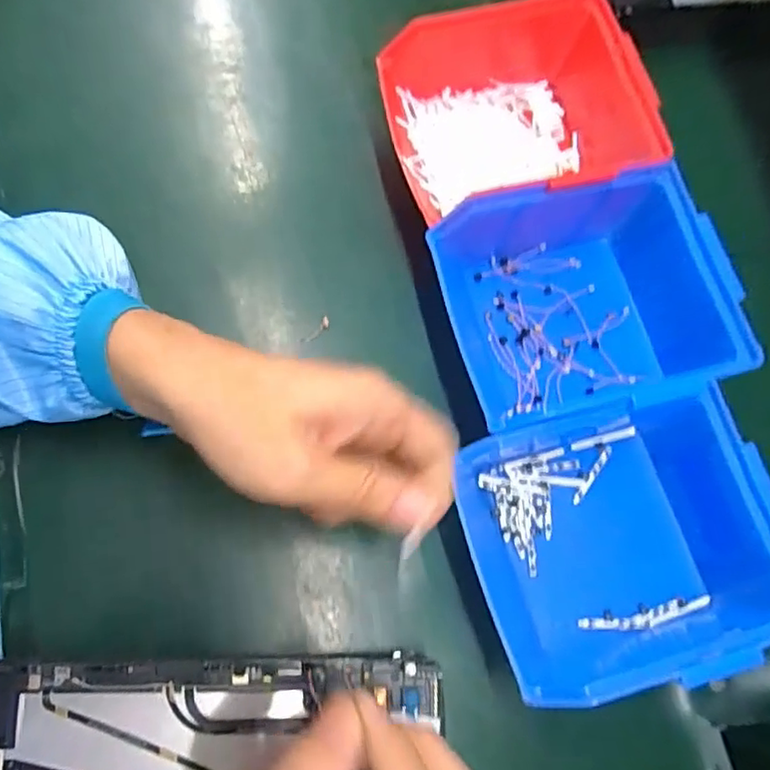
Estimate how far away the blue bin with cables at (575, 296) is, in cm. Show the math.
Endpoints: (452, 331), (732, 263)
Physical size: about 16.1 cm
Apparent size = sqrt((732 - 452)^2 + (331 - 263)^2) = 288 px
Focal length: about 610 px
Distance from the camera = focal length * physical size / apparent size = 610 * 16.1 / 288 = 34.1 cm
